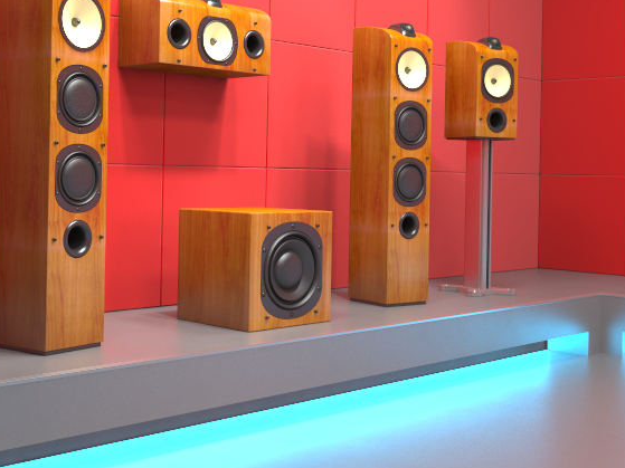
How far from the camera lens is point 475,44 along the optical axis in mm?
3993

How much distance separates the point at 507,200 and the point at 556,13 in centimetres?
104

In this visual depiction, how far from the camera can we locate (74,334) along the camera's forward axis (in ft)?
8.66

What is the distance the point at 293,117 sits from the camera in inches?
155

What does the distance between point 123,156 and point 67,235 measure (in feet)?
2.70

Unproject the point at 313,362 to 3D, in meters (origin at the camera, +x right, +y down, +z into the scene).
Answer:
(0.00, 0.38, 2.96)

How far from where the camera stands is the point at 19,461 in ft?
8.21

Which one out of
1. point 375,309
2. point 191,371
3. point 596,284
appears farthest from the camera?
point 596,284

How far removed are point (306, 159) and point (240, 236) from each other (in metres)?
1.06

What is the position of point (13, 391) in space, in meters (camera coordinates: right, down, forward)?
(-0.67, 0.35, 2.26)

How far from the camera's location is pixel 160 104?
3468 millimetres

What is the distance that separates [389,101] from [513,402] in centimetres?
114

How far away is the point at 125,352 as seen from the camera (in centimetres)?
264

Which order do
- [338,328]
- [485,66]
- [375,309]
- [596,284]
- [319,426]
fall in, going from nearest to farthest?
[319,426] < [338,328] < [375,309] < [485,66] < [596,284]

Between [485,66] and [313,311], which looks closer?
[313,311]

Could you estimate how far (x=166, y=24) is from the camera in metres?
3.18

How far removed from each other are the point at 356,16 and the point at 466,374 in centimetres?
157

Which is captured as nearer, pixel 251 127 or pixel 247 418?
pixel 247 418

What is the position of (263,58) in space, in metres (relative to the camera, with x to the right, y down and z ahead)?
(-0.18, -0.62, 3.50)

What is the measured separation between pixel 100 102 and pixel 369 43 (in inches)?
52.3

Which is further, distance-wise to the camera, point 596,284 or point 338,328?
point 596,284

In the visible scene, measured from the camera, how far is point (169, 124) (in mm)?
3503

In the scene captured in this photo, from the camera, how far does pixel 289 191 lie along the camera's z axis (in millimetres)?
3948
